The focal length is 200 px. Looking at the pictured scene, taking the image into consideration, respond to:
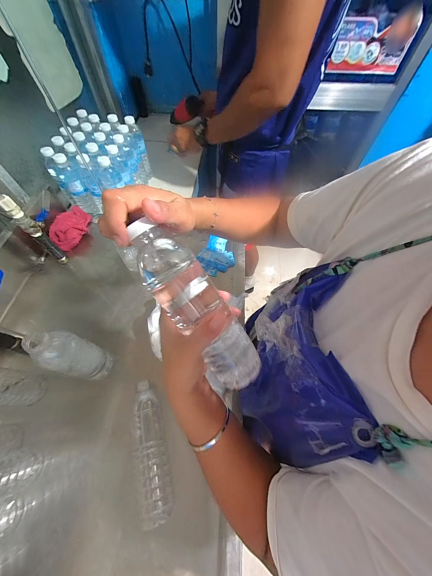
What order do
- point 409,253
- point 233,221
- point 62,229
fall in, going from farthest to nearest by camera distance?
point 62,229 → point 233,221 → point 409,253

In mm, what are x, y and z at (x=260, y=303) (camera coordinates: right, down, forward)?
(330, 113, 1499)

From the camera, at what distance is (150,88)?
1.020 m

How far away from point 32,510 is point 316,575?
458 millimetres

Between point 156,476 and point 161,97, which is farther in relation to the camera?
point 161,97

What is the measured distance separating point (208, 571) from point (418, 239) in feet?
1.829

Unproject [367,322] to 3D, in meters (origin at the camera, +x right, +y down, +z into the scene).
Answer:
(0.132, 0.030, 0.175)

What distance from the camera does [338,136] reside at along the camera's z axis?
117.4 cm

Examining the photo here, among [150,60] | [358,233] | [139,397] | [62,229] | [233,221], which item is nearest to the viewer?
[358,233]

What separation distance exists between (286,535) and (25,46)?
1127mm

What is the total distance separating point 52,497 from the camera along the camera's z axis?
0.349 meters

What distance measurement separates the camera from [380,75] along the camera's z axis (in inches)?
39.16

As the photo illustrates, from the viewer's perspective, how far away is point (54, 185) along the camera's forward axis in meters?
0.663

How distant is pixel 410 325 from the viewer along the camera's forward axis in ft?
0.488

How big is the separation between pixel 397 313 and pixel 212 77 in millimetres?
1485

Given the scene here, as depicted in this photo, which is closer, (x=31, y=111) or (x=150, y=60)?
(x=31, y=111)

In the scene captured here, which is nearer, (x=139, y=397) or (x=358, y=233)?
(x=358, y=233)

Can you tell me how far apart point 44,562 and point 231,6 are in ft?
3.724

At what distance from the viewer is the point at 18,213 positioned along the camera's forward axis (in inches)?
17.56

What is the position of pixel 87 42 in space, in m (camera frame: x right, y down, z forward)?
(-0.514, -0.982, 0.804)

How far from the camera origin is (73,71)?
2.300 ft

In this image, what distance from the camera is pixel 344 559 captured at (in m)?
0.139

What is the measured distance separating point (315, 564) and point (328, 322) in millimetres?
194
